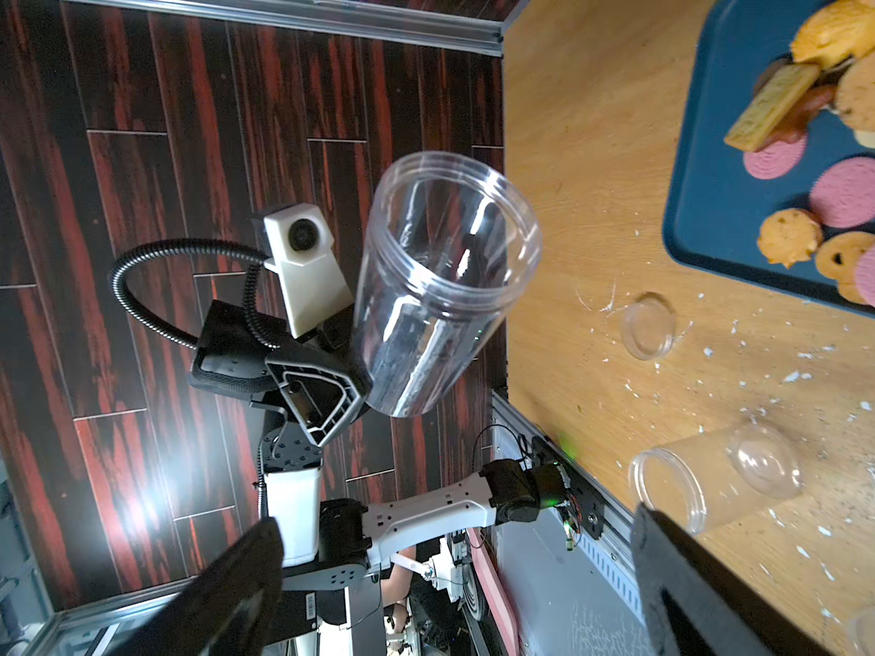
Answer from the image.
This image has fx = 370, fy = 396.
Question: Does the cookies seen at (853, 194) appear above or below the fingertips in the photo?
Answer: Above.

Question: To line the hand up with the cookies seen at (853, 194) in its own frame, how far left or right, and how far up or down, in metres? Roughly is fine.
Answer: Right: 0.27 m, up: 0.05 m.

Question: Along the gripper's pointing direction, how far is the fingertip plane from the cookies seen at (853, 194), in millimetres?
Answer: Approx. 199 mm.

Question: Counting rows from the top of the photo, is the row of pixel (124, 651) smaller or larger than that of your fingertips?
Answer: Larger.

